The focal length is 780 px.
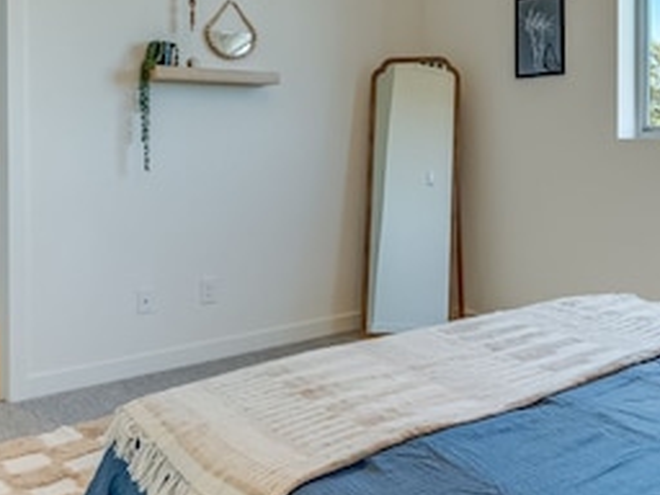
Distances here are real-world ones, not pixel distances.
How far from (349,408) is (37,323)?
242cm

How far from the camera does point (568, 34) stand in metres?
3.56

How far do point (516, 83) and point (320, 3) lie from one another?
113cm

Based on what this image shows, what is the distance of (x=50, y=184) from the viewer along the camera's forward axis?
3.55 m

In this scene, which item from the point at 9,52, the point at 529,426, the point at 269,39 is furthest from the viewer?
the point at 269,39

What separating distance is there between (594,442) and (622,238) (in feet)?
7.59

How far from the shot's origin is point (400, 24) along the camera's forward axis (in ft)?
14.5

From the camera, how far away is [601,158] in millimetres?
3476

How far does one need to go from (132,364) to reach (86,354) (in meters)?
0.21

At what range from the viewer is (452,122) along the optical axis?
13.7 ft

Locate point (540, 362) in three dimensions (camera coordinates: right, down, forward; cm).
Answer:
(47, 25, 172)

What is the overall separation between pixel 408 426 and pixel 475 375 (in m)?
0.34

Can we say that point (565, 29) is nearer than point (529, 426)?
No

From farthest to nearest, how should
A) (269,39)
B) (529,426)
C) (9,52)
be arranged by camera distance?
1. (269,39)
2. (9,52)
3. (529,426)

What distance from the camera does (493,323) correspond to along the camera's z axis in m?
2.02

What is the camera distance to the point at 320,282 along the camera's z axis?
4334 mm

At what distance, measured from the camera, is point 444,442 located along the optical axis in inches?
52.2

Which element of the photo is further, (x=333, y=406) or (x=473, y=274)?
(x=473, y=274)

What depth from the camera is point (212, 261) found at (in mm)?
4005

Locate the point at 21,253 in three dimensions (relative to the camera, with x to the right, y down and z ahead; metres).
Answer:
(-1.21, 0.01, 3.51)

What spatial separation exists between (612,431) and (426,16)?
11.6 feet

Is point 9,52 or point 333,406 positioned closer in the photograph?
point 333,406

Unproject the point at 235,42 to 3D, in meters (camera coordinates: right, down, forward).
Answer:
(-0.44, -1.00, 3.88)
